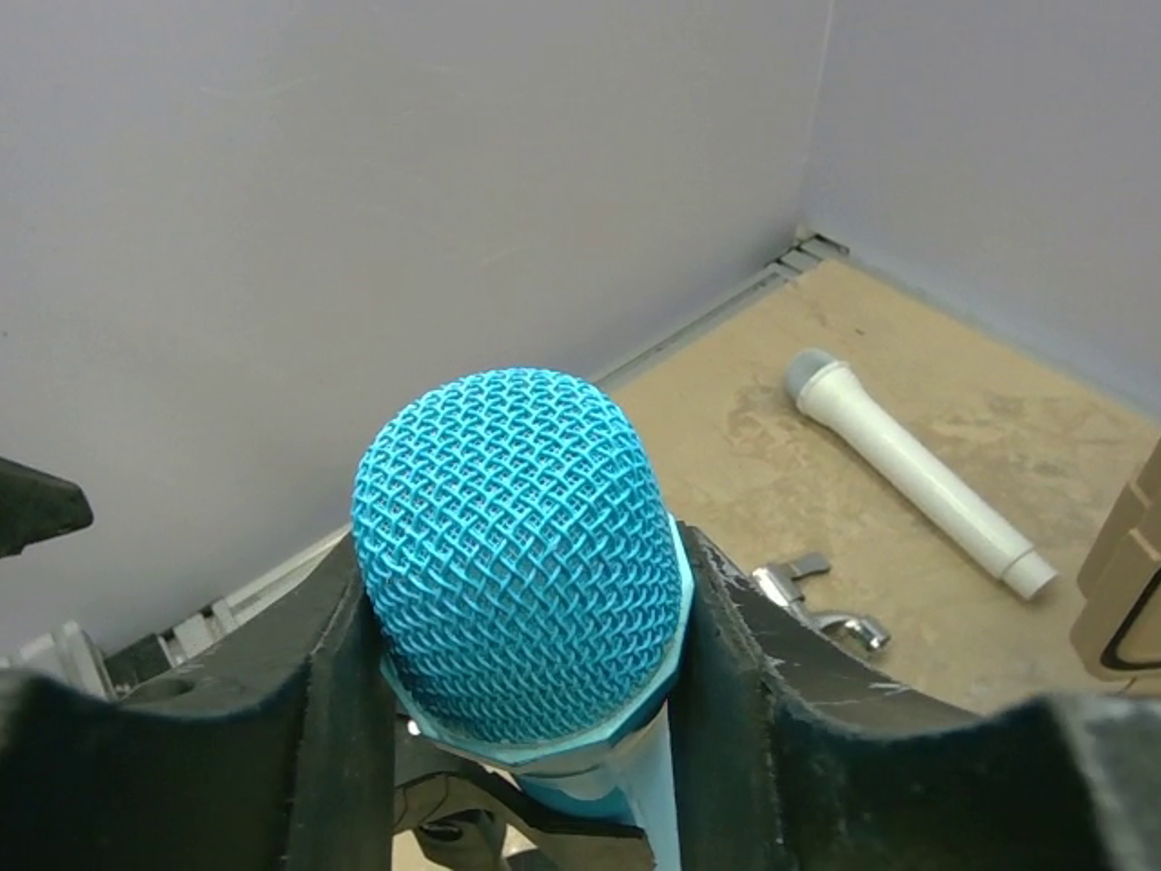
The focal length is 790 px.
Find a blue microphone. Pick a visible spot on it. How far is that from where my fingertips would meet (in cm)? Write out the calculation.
Where the fingertips would meet: pixel (534, 586), depth ≈ 14.8 cm
Blue microphone: pixel (516, 530), depth ≈ 9.4 cm
Forward = object depth − fingertip depth = 9.4 − 14.8 = -5.4 cm
Right of the fingertips ≈ -0.1 cm
Down from the fingertips ≈ -1.6 cm
Total distance = √(forward² + right² + down²) = √((-5.4)² + (-0.1)² + (-1.6)²) = 5.6 cm
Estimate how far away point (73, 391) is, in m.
0.455
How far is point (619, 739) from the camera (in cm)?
10.7
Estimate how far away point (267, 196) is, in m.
0.460
